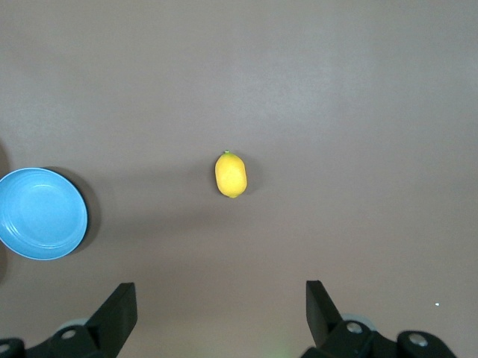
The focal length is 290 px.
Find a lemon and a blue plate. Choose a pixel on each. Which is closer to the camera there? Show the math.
Lemon: at (231, 179), depth: about 54.0 cm
Blue plate: at (43, 216), depth: about 60.6 cm
Compare the depths: 54.0 < 60.6
Answer: lemon
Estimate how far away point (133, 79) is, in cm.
56.5
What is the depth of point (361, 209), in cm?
61.3
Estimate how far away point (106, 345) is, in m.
0.116
